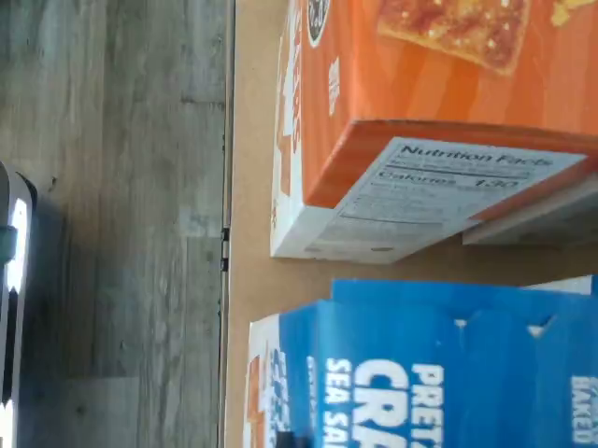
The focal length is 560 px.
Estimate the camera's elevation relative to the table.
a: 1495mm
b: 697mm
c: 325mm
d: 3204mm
c
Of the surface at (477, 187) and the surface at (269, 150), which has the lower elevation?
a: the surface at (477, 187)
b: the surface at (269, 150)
b
